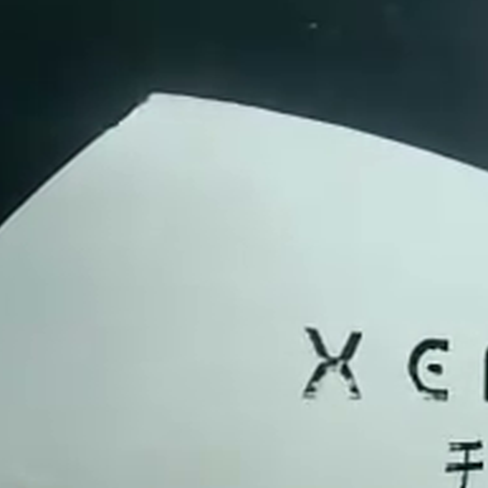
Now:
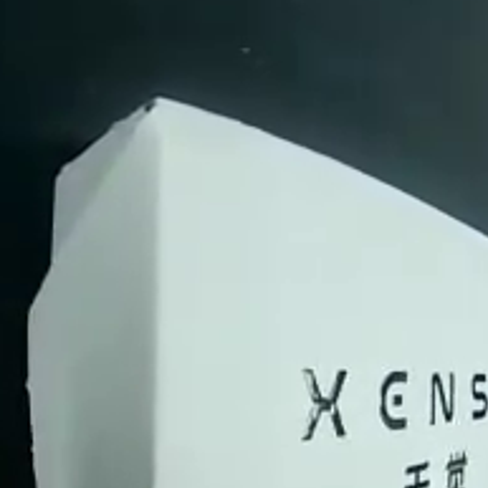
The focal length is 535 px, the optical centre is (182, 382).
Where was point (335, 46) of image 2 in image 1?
[410, 23]
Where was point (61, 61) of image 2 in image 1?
[128, 64]
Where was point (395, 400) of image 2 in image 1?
[431, 369]
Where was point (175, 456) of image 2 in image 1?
[181, 380]
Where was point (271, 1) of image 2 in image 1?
out of view
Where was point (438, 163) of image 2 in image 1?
out of view
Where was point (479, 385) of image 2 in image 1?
out of view
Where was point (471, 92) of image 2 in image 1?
out of view
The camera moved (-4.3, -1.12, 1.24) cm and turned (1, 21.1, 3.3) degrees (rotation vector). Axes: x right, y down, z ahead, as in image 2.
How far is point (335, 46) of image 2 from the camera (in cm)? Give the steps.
Match in image 1: (410, 23)
Lens distortion: too large to triangulate
Depth ≈ 17.6 cm
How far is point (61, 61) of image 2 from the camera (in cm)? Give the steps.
Match in image 1: (128, 64)
Lens distortion: too large to triangulate
Depth ≈ 11.9 cm
